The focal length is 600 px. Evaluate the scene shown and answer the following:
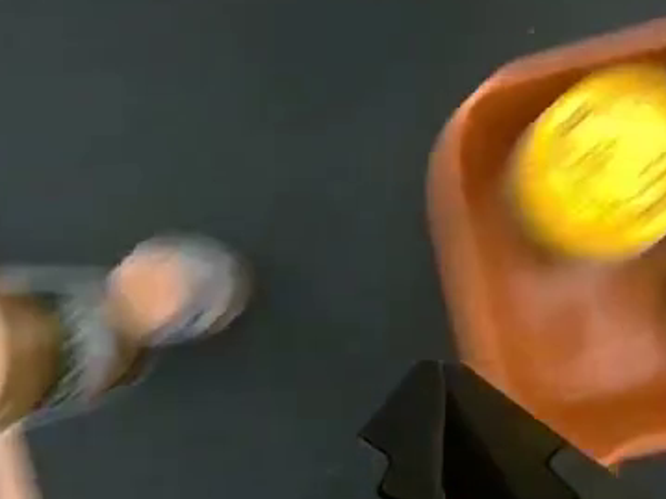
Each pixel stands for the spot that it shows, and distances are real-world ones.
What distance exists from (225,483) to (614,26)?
0.283 m

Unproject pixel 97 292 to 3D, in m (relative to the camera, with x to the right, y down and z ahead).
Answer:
(-0.099, 0.019, 0.265)

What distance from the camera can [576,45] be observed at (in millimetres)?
271

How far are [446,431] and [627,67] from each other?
0.168 metres

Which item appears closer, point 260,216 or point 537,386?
point 537,386

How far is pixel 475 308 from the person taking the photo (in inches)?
7.71

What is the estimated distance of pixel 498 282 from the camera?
0.267m

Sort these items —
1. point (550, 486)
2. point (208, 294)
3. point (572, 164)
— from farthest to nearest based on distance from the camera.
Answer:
point (208, 294) → point (572, 164) → point (550, 486)

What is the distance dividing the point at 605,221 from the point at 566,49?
145mm

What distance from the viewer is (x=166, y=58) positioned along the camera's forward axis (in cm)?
31.2

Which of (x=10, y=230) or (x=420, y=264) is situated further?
(x=10, y=230)

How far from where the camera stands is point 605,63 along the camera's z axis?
19.3cm

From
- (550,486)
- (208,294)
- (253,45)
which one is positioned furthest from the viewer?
(253,45)

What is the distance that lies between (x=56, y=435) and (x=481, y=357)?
0.760 feet

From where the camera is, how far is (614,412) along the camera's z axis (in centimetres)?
24.3

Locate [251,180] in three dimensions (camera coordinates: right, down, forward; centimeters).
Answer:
(-3.9, -3.3, 30.0)

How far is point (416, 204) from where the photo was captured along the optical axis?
282 mm

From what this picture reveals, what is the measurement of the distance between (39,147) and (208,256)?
12.1 centimetres

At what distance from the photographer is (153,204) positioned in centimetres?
30.9

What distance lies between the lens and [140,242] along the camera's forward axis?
310 millimetres

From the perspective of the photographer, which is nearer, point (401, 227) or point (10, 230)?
point (401, 227)

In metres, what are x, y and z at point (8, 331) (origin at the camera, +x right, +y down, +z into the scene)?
(-0.106, 0.027, 0.205)

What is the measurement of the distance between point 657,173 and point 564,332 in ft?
0.396
